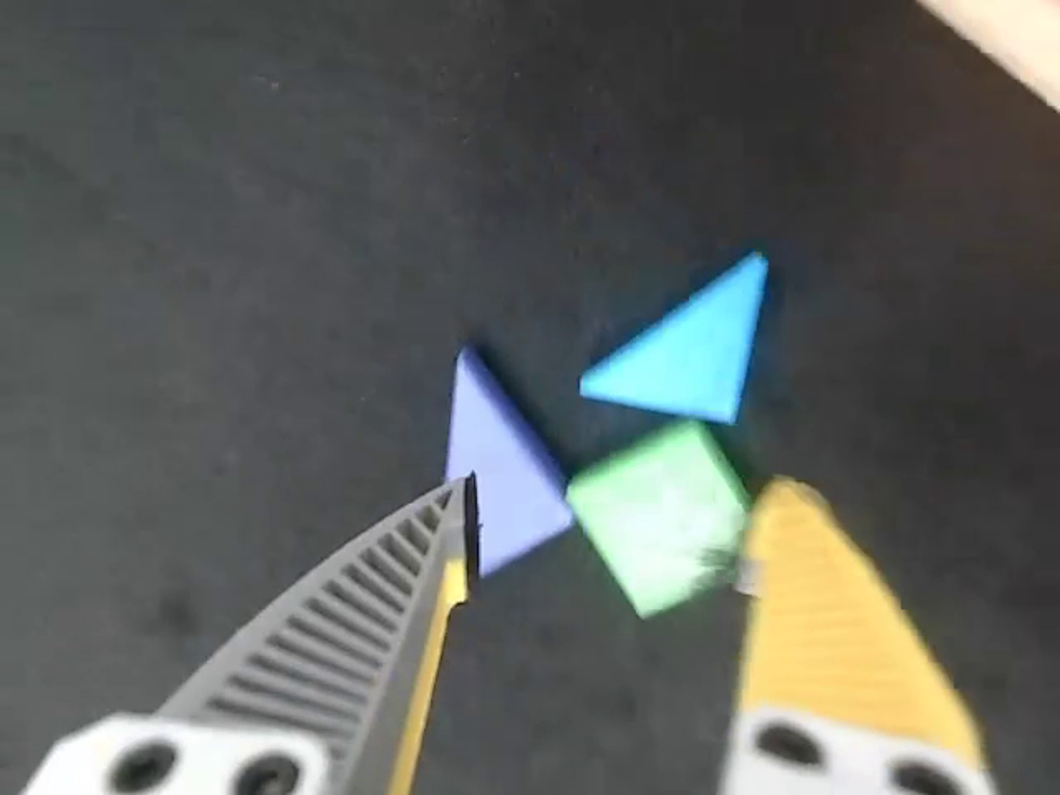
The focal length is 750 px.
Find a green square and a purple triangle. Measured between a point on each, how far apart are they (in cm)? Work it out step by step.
Green square: at (661, 519), depth ≈ 16.3 cm
Purple triangle: at (501, 469), depth ≈ 17.8 cm
Difference in the image plane ≈ 3.6 cm
Depth difference = 17.8 − 16.3 = 1.5 cm
Distance = √(difference in the image plane² + depth difference²) = √(3.6² + 1.5²) = 3.9 cm
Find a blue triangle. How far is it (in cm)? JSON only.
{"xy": [688, 351], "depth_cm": 15.7}
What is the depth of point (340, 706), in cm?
8.2
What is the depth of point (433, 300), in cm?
17.8
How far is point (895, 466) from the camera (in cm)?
15.5
